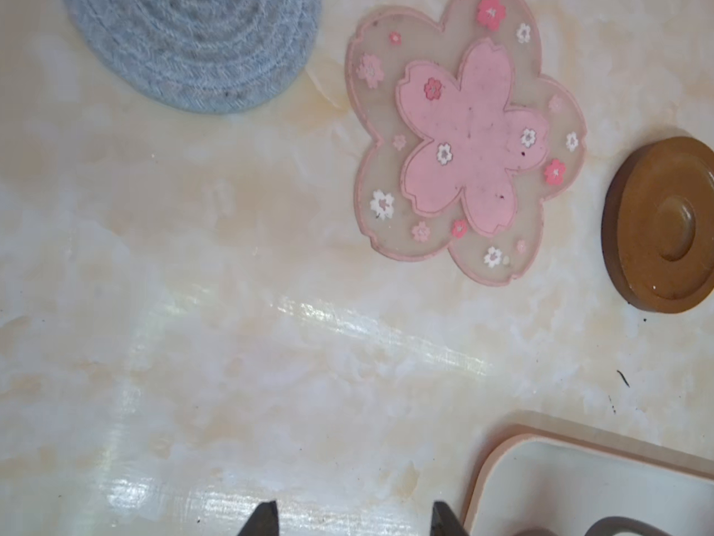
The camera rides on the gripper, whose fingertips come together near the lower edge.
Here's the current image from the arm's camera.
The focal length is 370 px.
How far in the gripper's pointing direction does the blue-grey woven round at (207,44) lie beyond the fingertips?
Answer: I'd say 13.5 centimeters.
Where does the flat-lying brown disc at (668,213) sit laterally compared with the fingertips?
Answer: Just about 21.2 centimeters to the right.
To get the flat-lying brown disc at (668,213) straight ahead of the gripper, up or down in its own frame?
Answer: Go up.
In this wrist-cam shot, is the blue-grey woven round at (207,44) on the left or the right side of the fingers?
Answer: I'm going with left.
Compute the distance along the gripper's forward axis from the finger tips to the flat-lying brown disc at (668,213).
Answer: 18.9 centimeters more.
